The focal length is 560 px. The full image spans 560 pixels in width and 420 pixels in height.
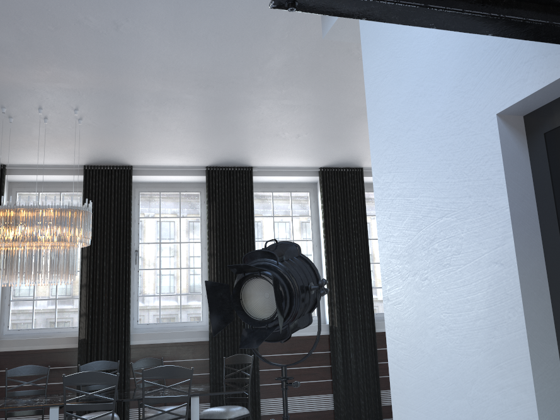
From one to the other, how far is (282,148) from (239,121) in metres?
1.05

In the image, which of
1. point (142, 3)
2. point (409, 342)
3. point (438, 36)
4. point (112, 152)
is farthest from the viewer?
point (112, 152)

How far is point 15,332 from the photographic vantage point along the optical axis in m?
6.87

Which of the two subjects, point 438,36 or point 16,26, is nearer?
point 438,36

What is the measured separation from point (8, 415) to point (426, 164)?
195 inches

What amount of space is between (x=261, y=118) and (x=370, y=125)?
296 cm

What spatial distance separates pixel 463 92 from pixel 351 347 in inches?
218

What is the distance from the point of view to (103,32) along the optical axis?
12.9 ft

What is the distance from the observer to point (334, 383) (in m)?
7.10

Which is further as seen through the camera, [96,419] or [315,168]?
[315,168]

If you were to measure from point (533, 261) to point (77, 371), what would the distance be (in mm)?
5999

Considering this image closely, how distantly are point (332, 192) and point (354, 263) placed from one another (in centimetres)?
100

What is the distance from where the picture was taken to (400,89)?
2.58 metres

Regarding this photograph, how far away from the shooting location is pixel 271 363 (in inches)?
89.4

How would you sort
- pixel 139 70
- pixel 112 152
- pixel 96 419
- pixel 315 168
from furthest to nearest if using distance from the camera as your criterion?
pixel 315 168 > pixel 112 152 > pixel 96 419 > pixel 139 70

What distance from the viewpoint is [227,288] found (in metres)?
2.16

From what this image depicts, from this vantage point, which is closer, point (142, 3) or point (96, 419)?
point (142, 3)

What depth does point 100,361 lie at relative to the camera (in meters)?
5.89

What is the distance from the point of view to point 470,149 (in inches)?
81.5

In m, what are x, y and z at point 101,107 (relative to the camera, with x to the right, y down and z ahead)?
(-1.69, -0.97, 5.25)

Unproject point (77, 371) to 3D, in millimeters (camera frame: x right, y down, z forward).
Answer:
(-2362, 1884, 6543)

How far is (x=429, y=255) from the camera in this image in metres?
2.33

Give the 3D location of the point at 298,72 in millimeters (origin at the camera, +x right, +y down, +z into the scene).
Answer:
(155, -1167, 4703)
